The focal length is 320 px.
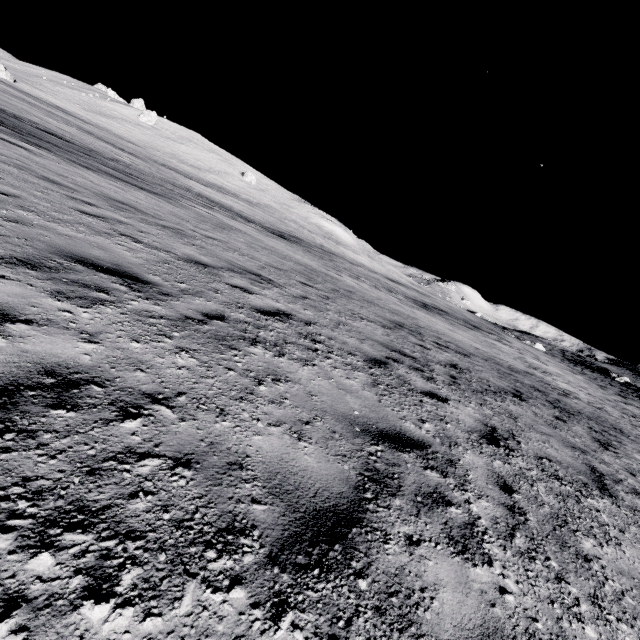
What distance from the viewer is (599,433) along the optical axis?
9.67 meters

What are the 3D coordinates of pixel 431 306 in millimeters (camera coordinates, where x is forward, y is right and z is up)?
(33312, 11607, 1405)

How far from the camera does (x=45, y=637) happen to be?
1091 millimetres

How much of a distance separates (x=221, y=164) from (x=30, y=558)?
84315 mm

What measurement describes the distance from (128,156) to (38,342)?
35.2 metres

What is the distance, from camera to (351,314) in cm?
907

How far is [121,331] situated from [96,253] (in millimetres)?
2251

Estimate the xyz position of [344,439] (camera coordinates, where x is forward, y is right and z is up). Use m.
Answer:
(3.05, 0.23, -1.14)

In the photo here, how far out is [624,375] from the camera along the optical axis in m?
78.0

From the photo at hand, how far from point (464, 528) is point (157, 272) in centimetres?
502

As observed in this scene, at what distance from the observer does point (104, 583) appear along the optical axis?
129cm

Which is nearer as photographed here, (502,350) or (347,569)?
(347,569)

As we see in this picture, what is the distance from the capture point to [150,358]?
2826 millimetres

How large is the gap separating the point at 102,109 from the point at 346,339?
83.0 metres

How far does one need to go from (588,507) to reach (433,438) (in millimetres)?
2357

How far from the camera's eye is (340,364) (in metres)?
4.91

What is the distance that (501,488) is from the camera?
11.8 feet

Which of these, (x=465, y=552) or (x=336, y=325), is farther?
(x=336, y=325)

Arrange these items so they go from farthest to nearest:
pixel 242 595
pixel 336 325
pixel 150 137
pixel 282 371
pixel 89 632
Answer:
pixel 150 137 > pixel 336 325 > pixel 282 371 > pixel 242 595 > pixel 89 632

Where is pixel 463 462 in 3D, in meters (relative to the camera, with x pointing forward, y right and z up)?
(3.76, 1.69, -1.67)

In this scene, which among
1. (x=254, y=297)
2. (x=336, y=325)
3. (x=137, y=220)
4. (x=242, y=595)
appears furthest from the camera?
(x=137, y=220)

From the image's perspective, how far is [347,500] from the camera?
2332mm
